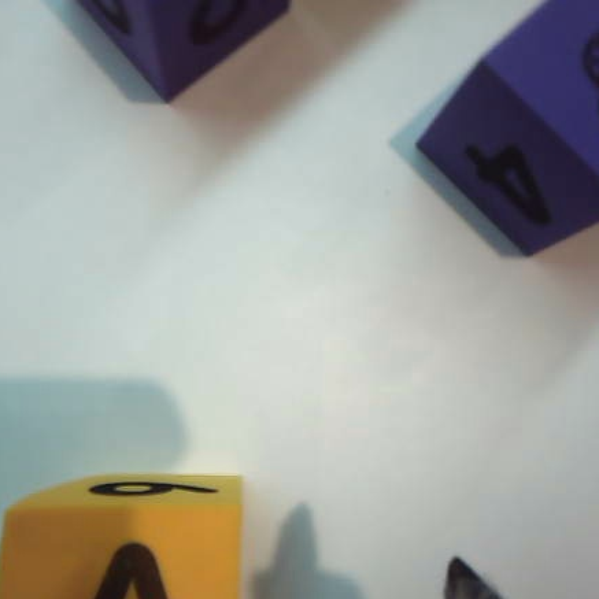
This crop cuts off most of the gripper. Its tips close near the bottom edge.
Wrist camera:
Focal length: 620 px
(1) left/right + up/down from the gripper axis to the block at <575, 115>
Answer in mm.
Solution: 80 mm right, 52 mm up.
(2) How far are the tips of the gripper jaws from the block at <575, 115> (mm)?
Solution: 131 mm.
